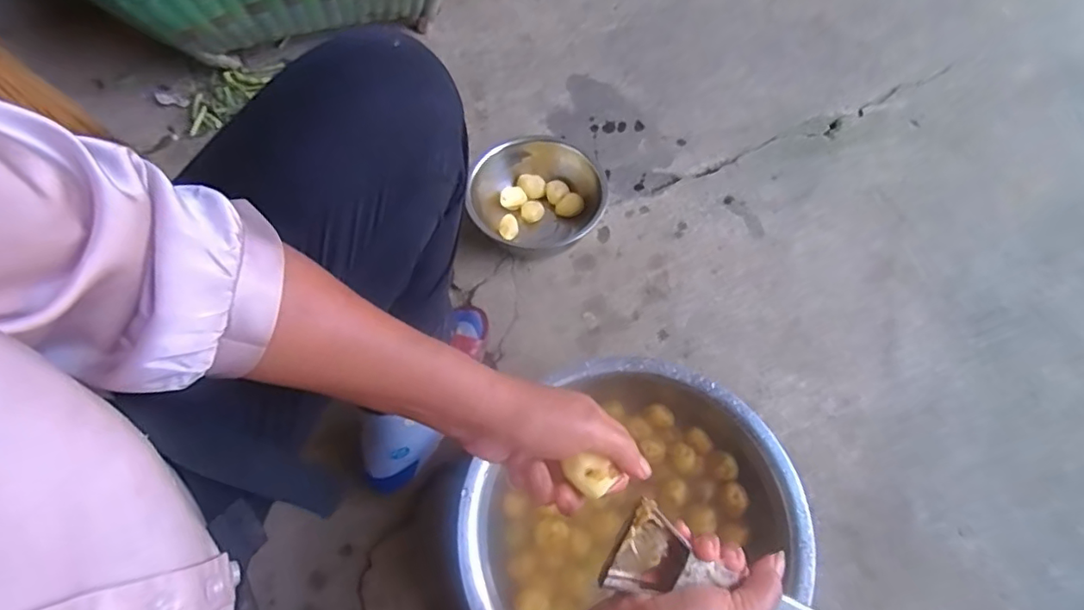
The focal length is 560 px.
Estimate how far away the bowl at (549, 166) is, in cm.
80.4
